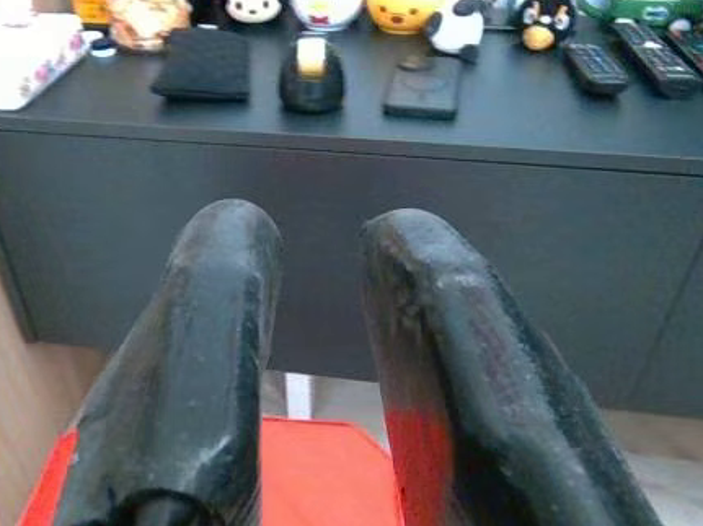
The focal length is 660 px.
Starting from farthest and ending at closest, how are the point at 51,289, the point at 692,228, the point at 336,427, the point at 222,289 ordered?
1. the point at 51,289
2. the point at 692,228
3. the point at 336,427
4. the point at 222,289

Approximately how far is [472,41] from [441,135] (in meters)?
0.213

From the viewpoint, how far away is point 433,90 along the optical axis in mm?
694

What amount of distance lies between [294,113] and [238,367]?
2.064 feet

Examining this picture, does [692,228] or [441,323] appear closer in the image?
[441,323]

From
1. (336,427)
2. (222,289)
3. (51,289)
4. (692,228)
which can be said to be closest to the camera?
(222,289)

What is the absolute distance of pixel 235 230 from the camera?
0.078m

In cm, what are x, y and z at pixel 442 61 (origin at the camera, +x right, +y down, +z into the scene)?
(10.3, -23.3, 76.4)

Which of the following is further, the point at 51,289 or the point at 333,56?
the point at 51,289

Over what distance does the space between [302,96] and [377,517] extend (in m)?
0.405

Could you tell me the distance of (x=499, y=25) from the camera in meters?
0.874

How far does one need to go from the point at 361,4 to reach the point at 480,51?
172mm

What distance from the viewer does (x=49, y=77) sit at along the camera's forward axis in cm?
69.9

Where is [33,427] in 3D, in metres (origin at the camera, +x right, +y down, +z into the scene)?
(-0.449, 0.232, 0.887)

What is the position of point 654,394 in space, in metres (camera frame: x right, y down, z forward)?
(0.341, 0.149, 0.779)

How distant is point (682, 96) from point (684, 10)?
21.1cm

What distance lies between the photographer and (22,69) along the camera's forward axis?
25.39 inches

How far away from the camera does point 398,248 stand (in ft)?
0.269

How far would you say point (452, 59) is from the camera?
0.770 metres

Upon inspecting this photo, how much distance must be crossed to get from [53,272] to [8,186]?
12.2 cm

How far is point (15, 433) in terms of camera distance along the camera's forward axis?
84.4cm

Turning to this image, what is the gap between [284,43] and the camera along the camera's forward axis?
0.823 m

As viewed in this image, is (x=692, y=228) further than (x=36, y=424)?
No
